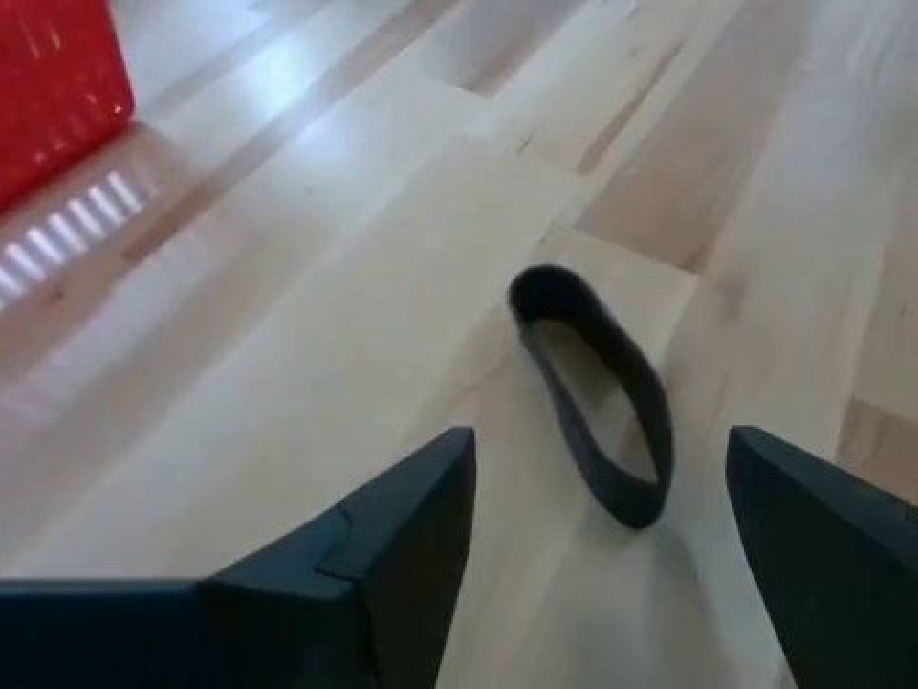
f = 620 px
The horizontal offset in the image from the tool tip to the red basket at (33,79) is 14.8 centimeters left.
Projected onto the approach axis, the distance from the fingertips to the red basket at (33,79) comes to 8.0 centimeters.
